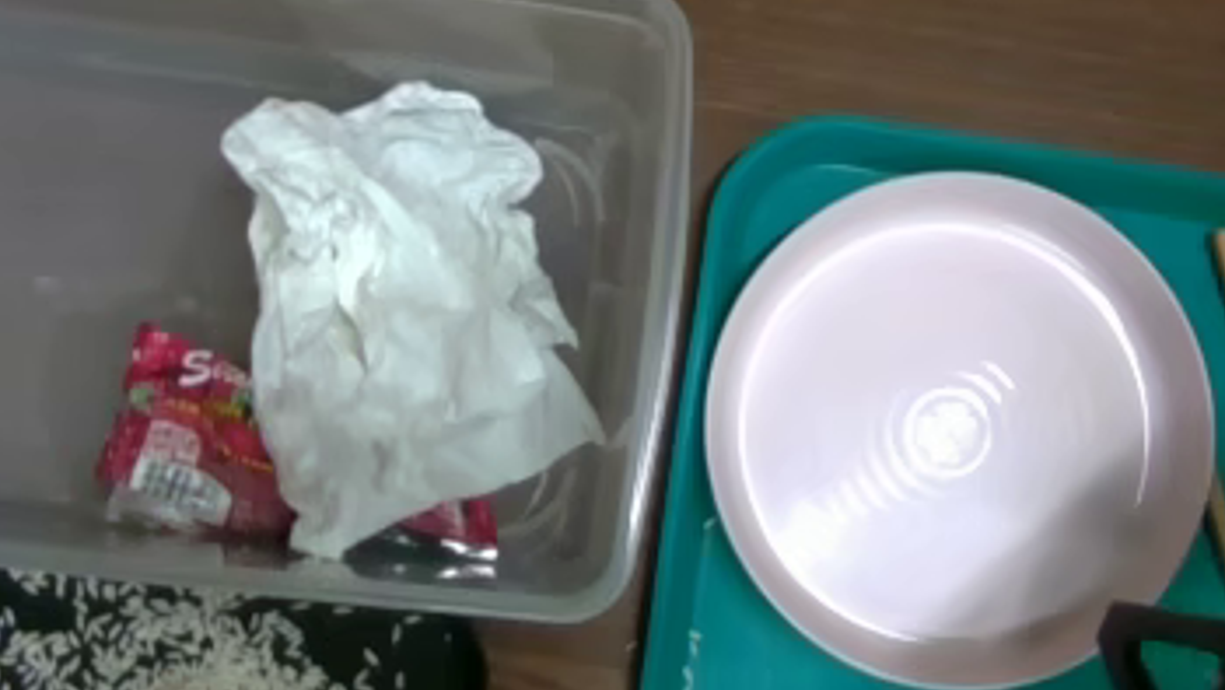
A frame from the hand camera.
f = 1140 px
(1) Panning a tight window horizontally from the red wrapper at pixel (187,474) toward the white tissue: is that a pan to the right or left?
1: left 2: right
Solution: 2
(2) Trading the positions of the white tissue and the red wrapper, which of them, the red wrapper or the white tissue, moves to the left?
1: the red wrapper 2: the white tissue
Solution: 2
